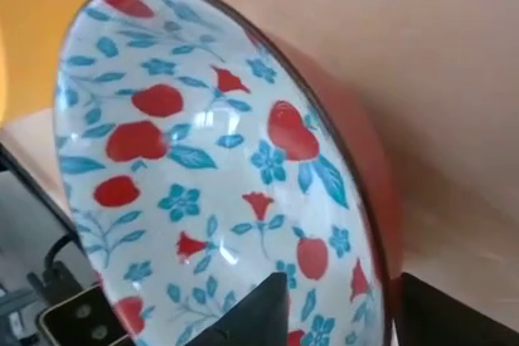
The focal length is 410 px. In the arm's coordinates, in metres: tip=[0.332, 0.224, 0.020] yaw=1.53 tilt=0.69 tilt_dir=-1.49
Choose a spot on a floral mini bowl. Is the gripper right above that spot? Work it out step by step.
Floral mini bowl: at (228, 190)
Where the gripper would land: (395, 241)
Gap right in the image ≈ -0.059 m
Gap up in the image ≈ 0.008 m
Image right, in the arm's axes = (cos(yaw), sin(yaw)) = (cos(1.53), sin(1.53)) = (0.041, 0.999)
Image up, in the arm's axes = (-sin(yaw), cos(yaw)) = (-0.999, 0.041)
Move = gap right * image right + gap up * image up = -0.059 * (0.041, 0.999) + 0.008 * (-0.999, 0.041) = (-0.010, -0.059) m
Target = tip + move = (0.332, 0.224) + (-0.010, -0.059) = (0.322, 0.165) m
Length of the move = sqrt((-0.010)^2 + (-0.059)^2) = 0.060 m
Lined up (within 0.02 m)? 0.060 >= 0.02, so no
